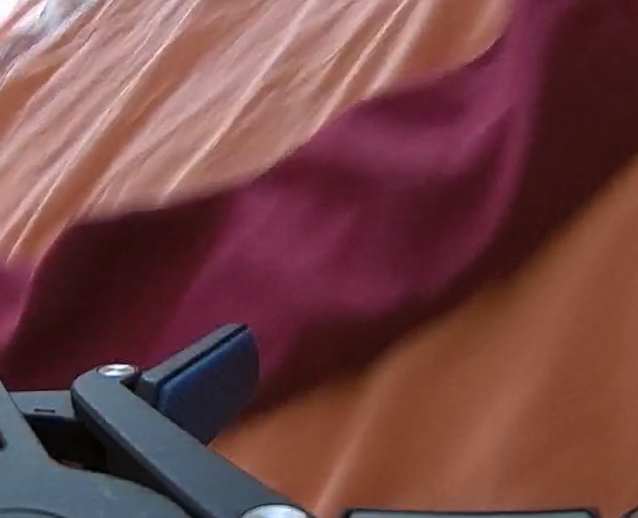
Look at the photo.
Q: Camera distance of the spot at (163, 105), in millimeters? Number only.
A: 381
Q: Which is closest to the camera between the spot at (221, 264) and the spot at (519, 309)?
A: spot at (519, 309)
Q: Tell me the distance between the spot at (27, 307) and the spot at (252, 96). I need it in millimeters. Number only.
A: 156
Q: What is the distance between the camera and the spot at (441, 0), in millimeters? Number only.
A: 259
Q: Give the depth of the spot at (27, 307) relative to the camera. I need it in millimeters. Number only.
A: 302
